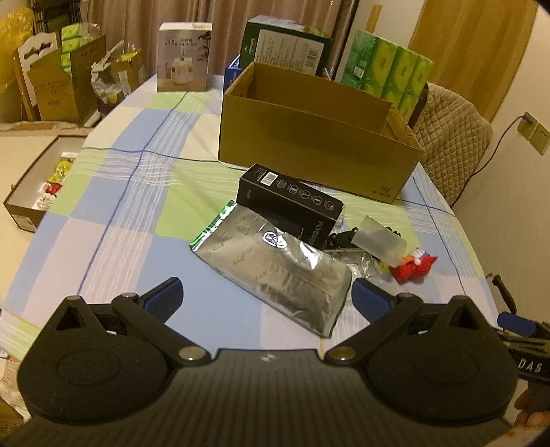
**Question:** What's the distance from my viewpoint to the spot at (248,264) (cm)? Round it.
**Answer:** approx. 28 cm

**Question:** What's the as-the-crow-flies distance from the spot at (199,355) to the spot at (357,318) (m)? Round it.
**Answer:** approx. 0.28 m

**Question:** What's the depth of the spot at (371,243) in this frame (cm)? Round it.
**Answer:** approx. 32 cm

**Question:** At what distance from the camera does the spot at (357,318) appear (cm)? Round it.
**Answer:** approx. 29 cm

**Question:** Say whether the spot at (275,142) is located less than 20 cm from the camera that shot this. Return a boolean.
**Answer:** false

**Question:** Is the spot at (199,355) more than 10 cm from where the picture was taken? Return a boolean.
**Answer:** false

